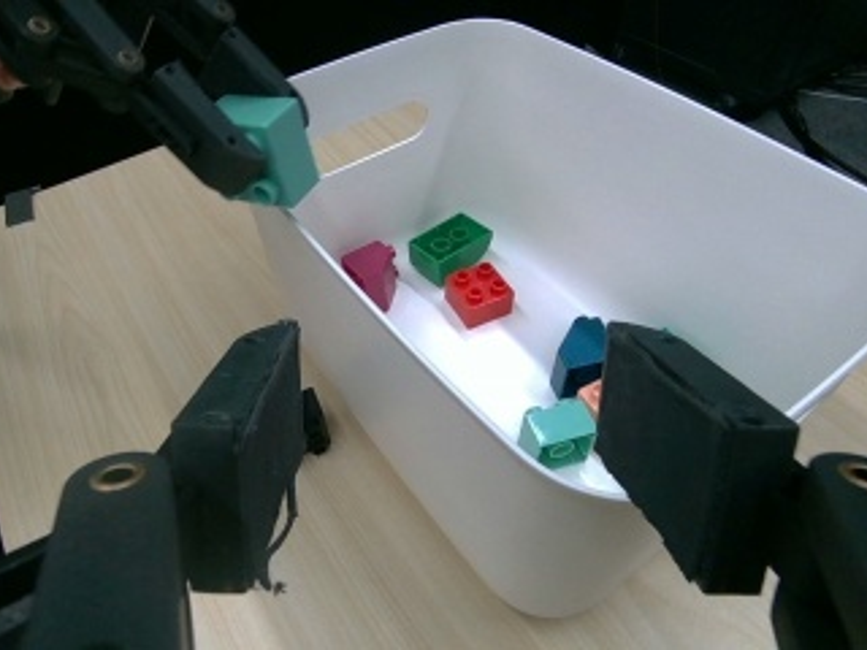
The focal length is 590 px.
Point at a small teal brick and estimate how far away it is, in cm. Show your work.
Position in the image: (559, 426)
Endpoints: (550, 408), (564, 463)
Span in the image = √((564 − 550)² + (463 − 408)²) = 57 px
Real span ≈ 2.8 cm
Distance = focal length × real span ÷ span in the image = 590 × 2.8 ÷ 57 = 29.0 cm
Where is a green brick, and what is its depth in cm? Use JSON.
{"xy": [445, 250], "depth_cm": 38.3}
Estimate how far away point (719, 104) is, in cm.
163.8
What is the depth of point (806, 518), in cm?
6.4
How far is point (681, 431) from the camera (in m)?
0.08
